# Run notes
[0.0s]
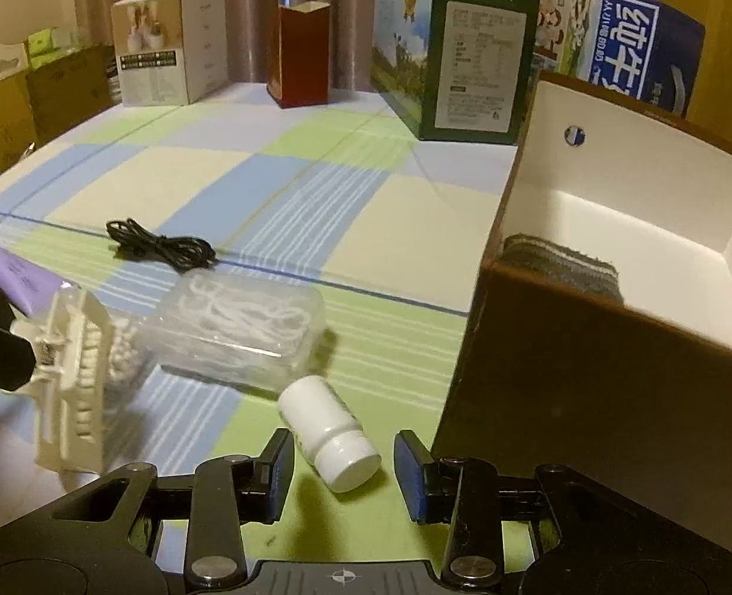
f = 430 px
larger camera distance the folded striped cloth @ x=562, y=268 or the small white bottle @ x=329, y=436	folded striped cloth
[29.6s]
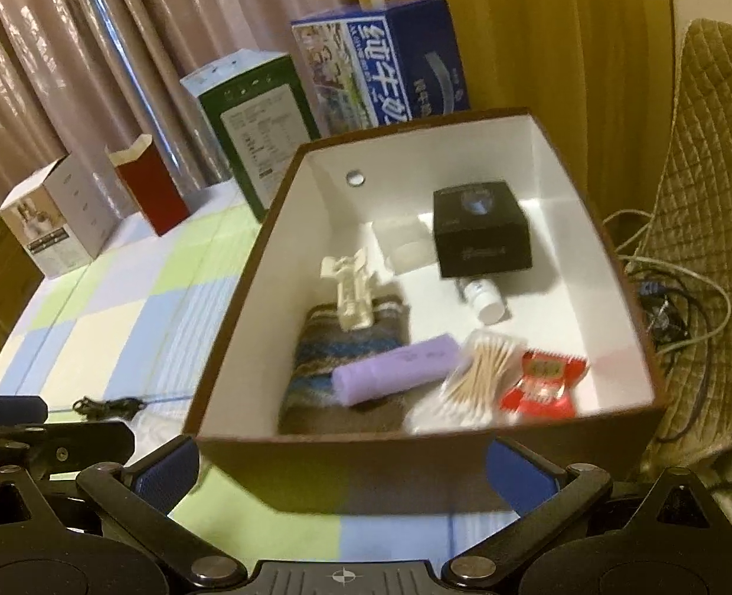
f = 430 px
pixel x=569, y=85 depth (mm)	617
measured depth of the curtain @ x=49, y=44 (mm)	1093
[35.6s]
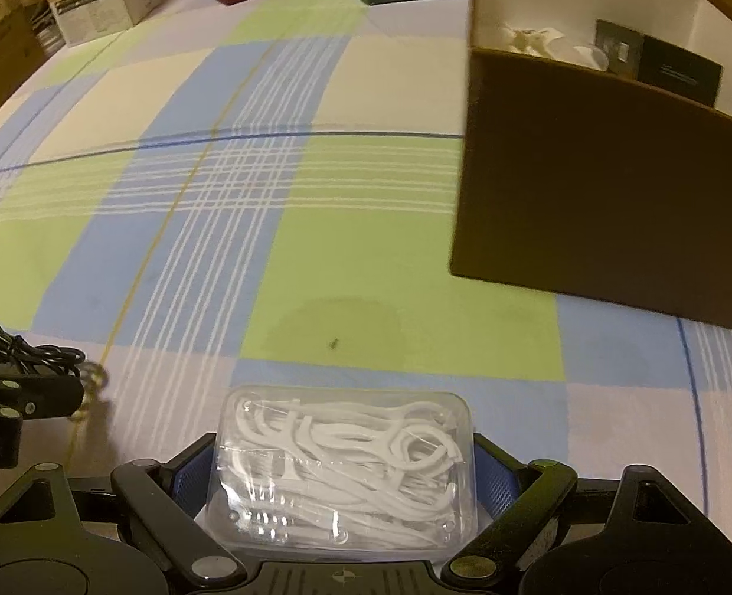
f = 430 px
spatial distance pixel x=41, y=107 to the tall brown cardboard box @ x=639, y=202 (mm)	583
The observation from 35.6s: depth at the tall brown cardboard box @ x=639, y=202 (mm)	144
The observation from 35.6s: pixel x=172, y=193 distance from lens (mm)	266
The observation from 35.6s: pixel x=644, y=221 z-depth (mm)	150
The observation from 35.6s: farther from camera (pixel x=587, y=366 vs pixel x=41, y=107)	pixel x=41, y=107
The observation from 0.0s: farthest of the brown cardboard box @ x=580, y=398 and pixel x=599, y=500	brown cardboard box @ x=580, y=398
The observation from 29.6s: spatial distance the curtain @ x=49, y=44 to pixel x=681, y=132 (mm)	1840
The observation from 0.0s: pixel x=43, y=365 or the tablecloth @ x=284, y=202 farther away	tablecloth @ x=284, y=202
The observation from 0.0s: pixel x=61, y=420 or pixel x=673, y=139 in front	pixel x=61, y=420
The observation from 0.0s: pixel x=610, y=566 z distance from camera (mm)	50
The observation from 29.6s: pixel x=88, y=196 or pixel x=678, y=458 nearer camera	pixel x=678, y=458
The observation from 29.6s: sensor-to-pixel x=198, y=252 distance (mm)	584
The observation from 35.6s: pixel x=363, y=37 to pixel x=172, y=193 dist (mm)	251
